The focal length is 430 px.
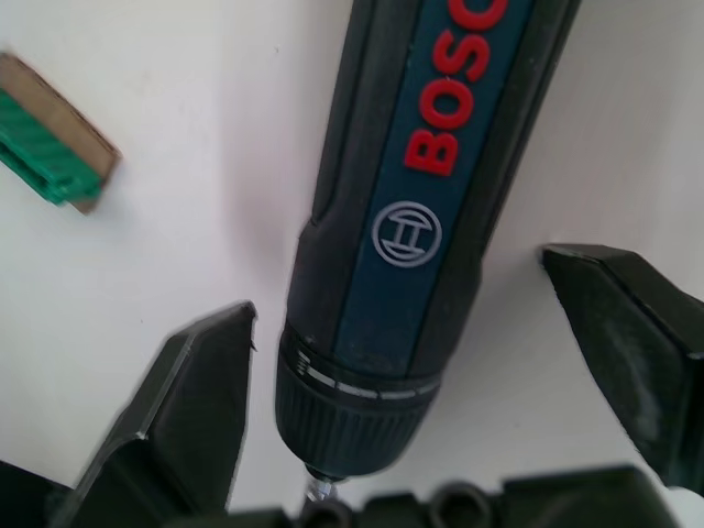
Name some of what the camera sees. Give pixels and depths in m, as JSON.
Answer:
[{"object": "screwdriver", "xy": [424, 220], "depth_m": 0.070}]

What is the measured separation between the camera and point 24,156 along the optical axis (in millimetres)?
107

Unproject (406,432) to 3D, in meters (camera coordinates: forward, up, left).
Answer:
(0.095, -0.038, -0.012)

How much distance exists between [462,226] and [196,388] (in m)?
0.054

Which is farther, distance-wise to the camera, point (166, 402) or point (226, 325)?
point (226, 325)

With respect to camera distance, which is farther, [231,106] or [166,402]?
[231,106]

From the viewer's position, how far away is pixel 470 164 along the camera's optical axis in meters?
0.067

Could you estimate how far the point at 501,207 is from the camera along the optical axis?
0.074 meters

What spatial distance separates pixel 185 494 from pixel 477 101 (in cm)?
7.4

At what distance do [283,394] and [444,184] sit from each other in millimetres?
59

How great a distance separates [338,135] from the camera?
2.89 inches

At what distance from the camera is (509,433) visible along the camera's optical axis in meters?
0.096

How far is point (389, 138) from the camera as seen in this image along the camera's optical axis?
67 millimetres

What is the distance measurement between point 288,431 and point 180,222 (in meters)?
0.061

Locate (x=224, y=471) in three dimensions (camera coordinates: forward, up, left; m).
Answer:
(0.083, -0.042, 0.025)

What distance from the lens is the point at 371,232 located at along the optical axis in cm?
7.2

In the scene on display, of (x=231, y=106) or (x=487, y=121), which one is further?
(x=231, y=106)

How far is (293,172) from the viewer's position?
102 millimetres
